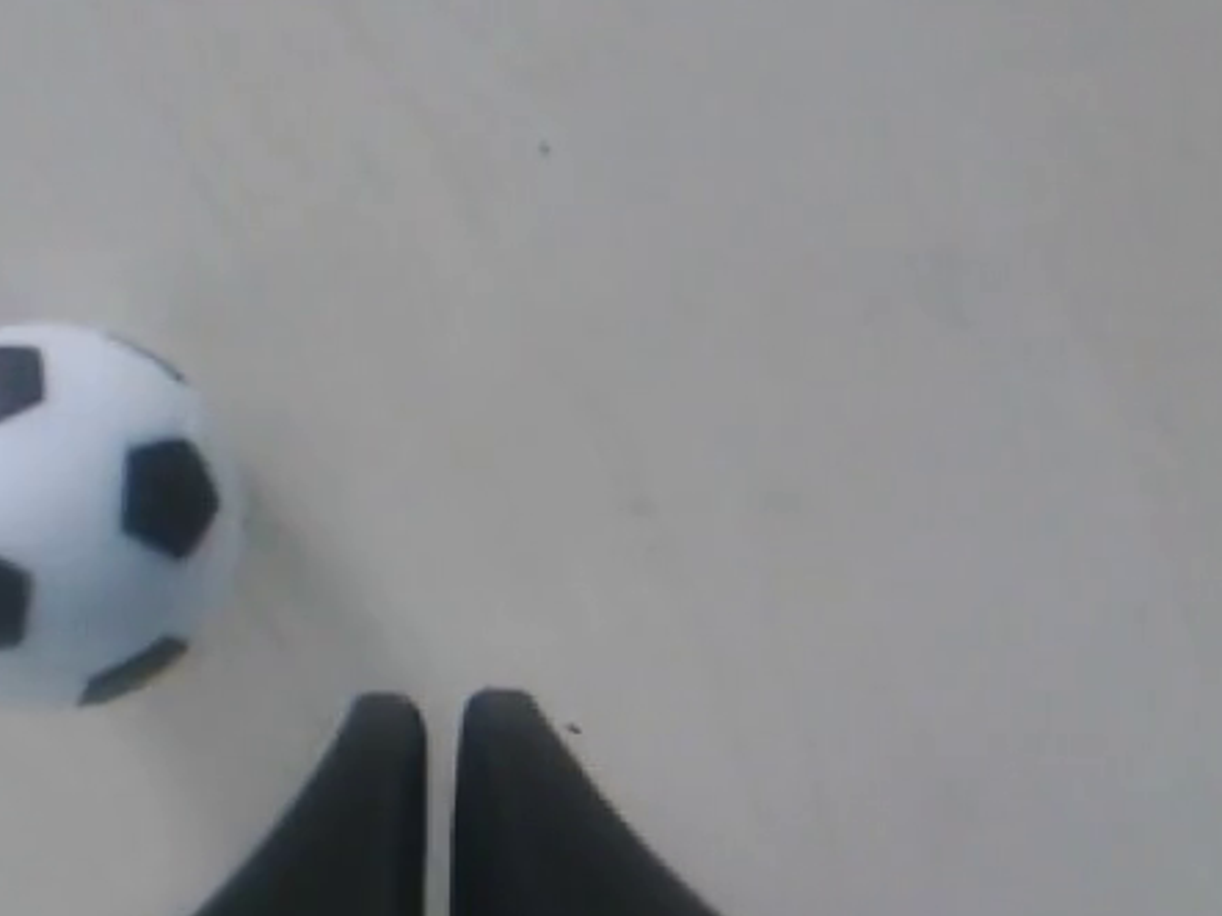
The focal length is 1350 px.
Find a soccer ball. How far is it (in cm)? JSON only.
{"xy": [37, 489], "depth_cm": 10.6}
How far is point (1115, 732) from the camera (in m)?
0.143
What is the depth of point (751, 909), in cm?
15.6
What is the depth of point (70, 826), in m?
0.160
